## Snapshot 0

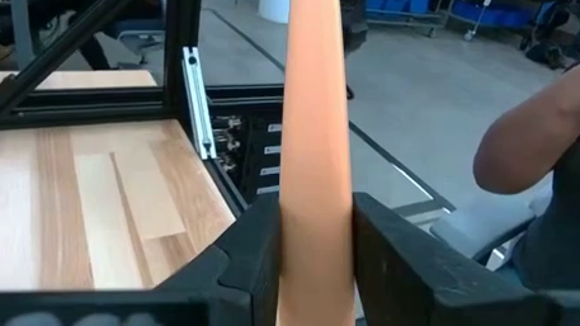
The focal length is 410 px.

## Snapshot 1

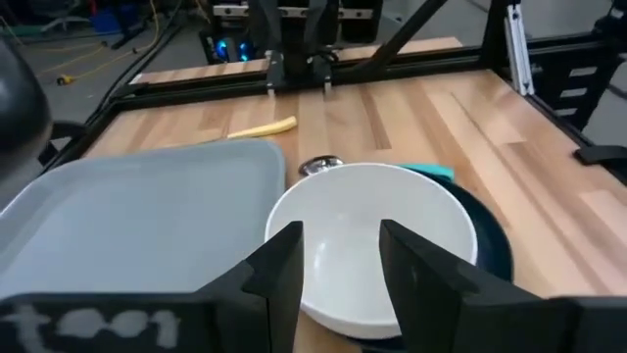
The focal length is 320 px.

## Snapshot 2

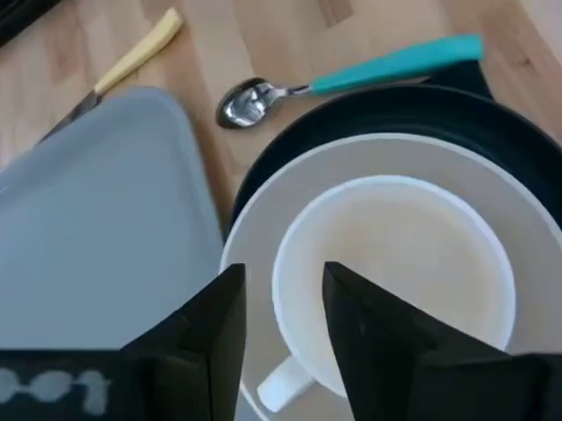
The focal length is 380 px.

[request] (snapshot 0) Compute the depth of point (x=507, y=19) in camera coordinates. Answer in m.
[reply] 5.61
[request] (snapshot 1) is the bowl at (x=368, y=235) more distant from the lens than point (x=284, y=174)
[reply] no
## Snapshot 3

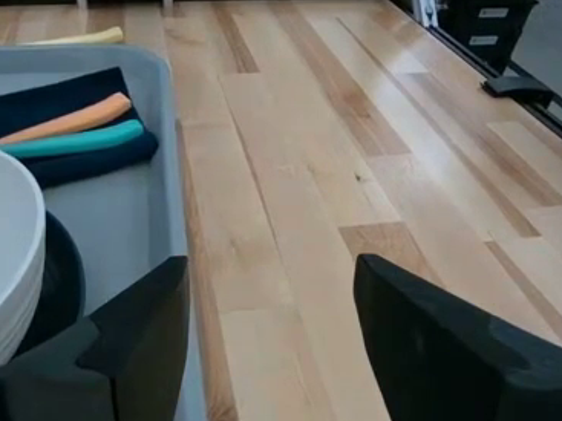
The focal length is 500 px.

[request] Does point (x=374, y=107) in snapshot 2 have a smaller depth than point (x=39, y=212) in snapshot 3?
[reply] no
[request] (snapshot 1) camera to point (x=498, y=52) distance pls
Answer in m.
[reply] 0.57
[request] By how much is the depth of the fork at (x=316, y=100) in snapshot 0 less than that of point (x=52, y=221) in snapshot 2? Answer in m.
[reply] 0.25
